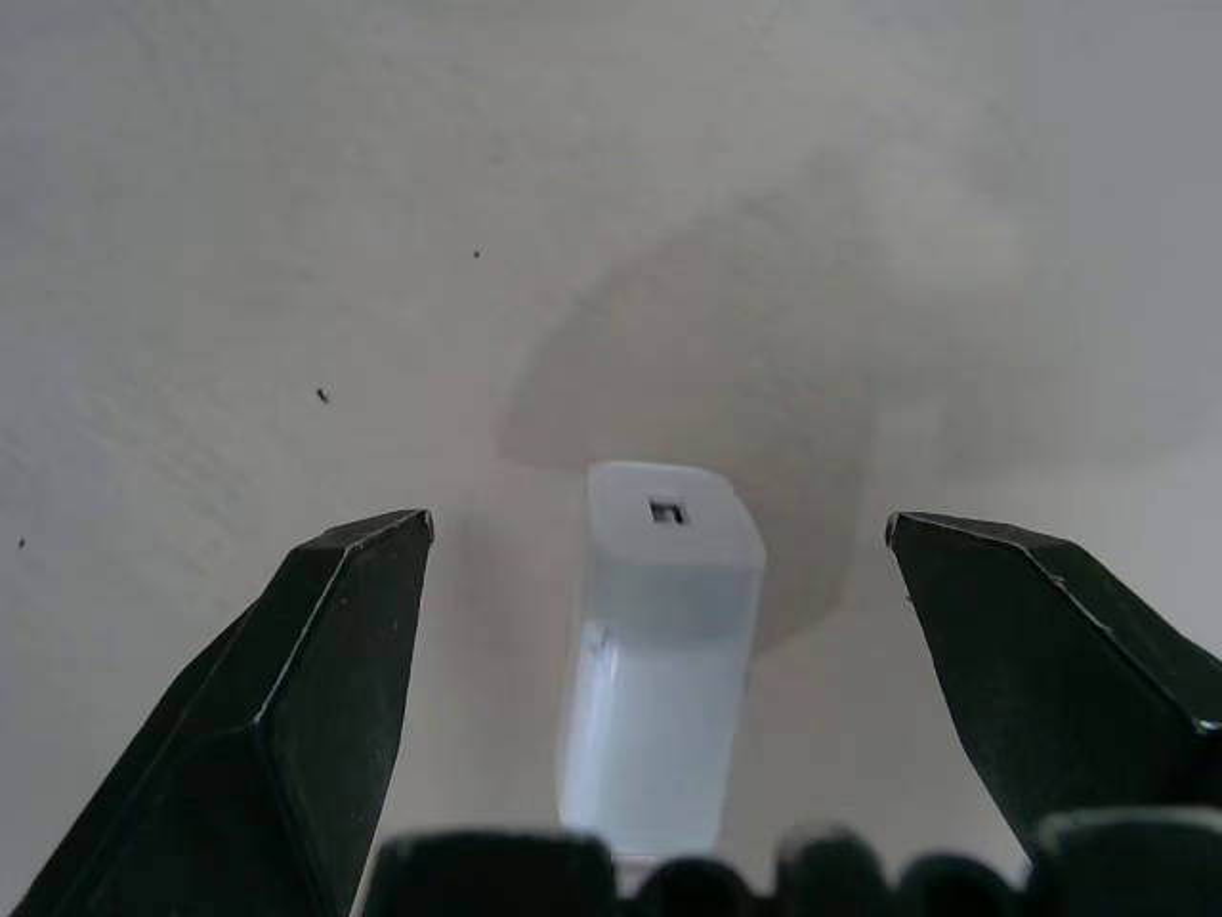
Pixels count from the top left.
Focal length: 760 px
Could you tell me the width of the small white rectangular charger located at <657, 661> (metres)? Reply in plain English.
A gripper closing on the small white rectangular charger located at <657, 661> needs an opening of about 0.022 m.
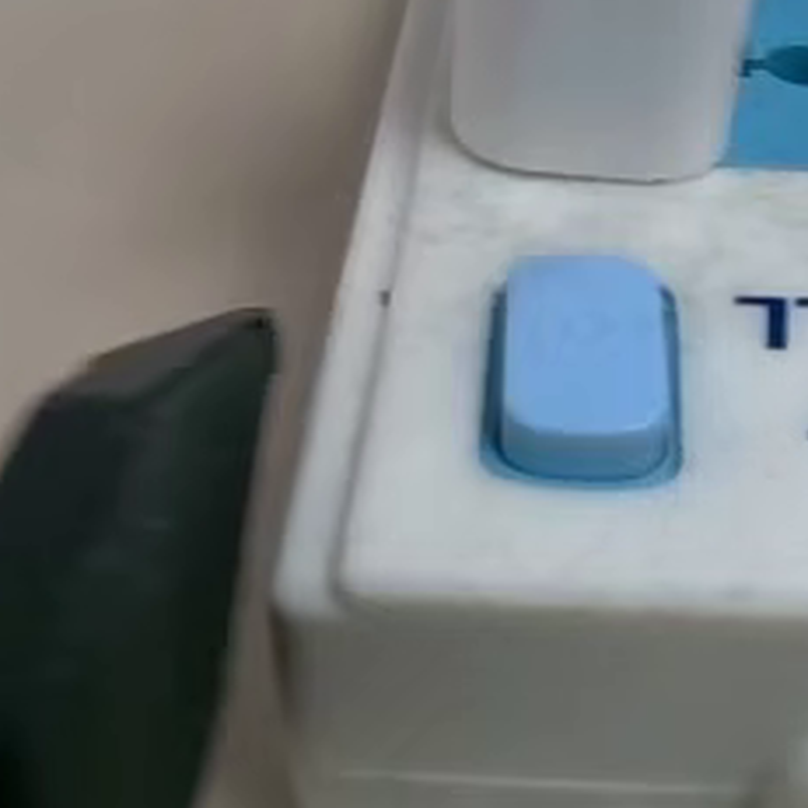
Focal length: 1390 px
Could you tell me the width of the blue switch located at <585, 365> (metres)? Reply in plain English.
A gripper closing on the blue switch located at <585, 365> needs an opening of about 0.013 m.
